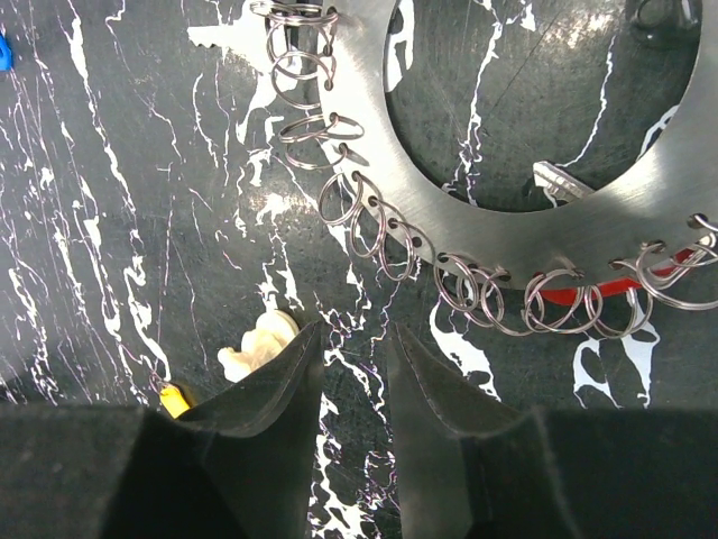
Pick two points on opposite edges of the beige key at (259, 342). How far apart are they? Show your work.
Actual size ~ 4.0 cm
Edges: (225, 373), (290, 316)
Size in pixels = sqrt((290 - 225)**2 + (373 - 316)**2) = 86 px
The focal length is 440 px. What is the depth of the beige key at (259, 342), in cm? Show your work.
Depth = focal length * actual size / size in pixels = 440 * 4.0 / 86 = 20.5 cm
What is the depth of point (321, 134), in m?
0.17
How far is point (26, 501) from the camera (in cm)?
2.9
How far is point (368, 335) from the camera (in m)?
0.20
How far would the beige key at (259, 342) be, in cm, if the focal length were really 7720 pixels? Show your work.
Depth = focal length * actual size / size in pixels = 7720 * 4.0 / 86 = 359.1 cm
